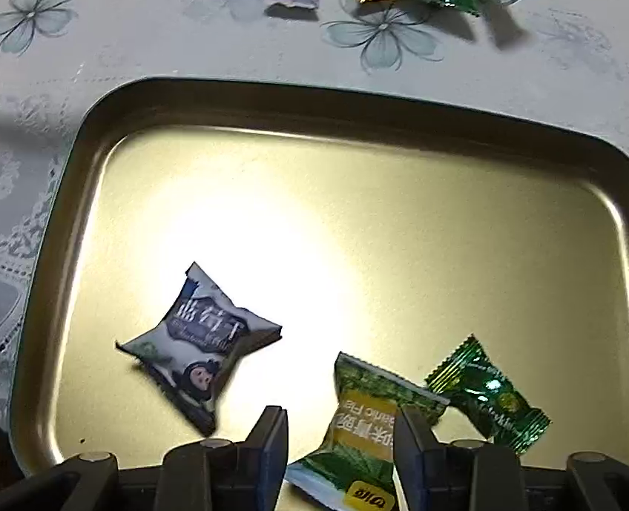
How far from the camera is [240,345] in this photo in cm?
24.7

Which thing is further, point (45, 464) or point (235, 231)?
point (235, 231)

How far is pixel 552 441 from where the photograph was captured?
0.779 feet

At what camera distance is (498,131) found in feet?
0.925

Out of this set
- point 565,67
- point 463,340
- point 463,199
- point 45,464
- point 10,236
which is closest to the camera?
point 45,464

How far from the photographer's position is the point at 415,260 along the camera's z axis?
270 millimetres

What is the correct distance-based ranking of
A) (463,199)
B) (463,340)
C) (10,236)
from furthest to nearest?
(10,236), (463,199), (463,340)

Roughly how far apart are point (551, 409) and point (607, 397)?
34 mm

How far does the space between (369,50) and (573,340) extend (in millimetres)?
212

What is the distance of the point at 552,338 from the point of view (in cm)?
25.8

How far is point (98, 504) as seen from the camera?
77 mm

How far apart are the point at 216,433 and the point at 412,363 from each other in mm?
95

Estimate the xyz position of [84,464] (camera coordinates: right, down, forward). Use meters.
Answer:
(-0.043, 0.037, 0.090)

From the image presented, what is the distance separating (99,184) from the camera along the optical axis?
0.273 m

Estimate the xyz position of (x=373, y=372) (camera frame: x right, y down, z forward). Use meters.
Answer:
(0.025, 0.049, 0.228)

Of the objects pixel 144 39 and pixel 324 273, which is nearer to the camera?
pixel 324 273

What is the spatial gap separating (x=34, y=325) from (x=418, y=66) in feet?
0.858

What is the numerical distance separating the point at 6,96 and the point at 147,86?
11.8cm

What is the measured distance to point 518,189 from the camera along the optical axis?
0.953 ft

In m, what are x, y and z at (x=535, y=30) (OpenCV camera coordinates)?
(0.158, -0.166, 0.357)

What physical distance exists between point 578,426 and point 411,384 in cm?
9.4

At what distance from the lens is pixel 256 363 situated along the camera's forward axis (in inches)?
9.67

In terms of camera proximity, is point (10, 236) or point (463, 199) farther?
point (10, 236)
